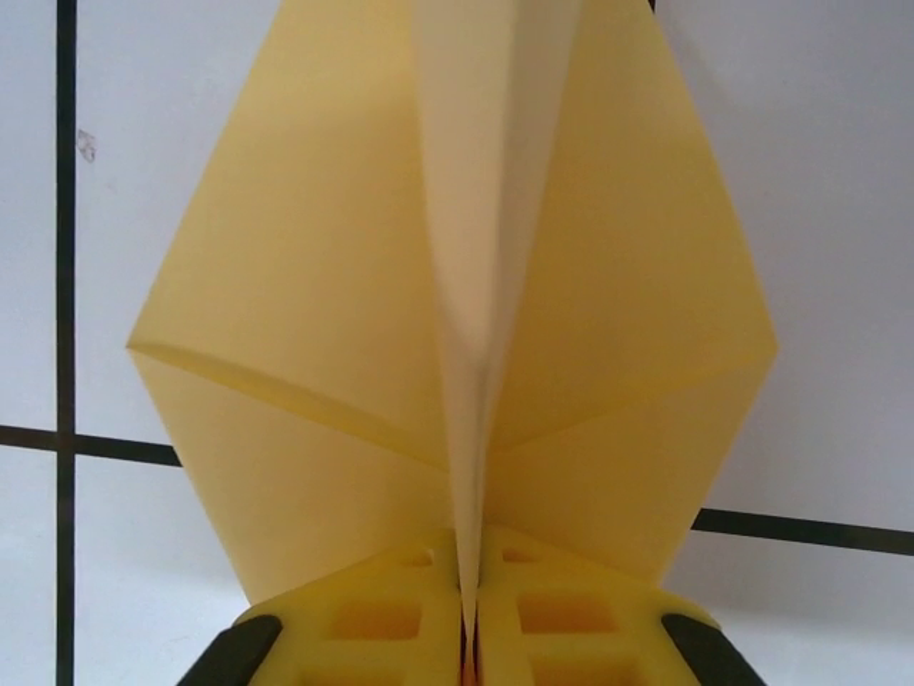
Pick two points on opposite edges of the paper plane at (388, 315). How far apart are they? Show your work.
Real span: about 10.8 cm
Endpoints: (140, 315), (767, 315)
Span in the image = 767 - 140 = 627 px
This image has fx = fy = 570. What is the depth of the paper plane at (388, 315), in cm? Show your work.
Depth = focal length * real span / span in the image = 570 * 10.8 / 627 = 9.8 cm
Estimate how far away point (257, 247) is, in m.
0.097
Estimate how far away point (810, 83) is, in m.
0.086
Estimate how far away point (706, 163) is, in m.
0.086
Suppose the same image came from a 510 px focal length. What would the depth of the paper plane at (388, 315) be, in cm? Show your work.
Depth = focal length * real span / span in the image = 510 * 10.8 / 627 = 8.8 cm
